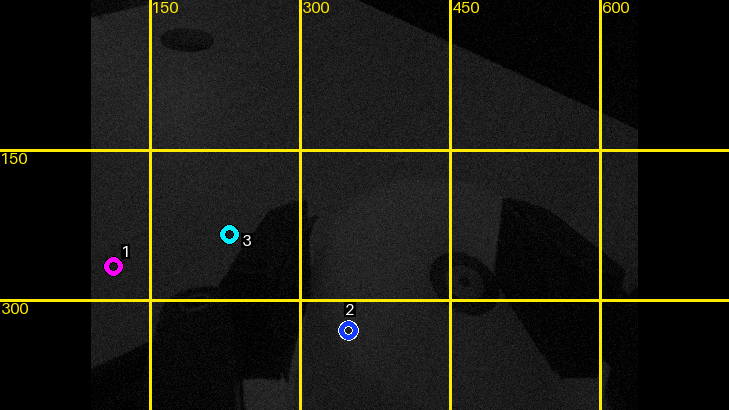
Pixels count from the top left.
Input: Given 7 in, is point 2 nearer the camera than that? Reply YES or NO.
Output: YES
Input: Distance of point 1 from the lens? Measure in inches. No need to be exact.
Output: 8 in
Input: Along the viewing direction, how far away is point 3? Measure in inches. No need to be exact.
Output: 10 in
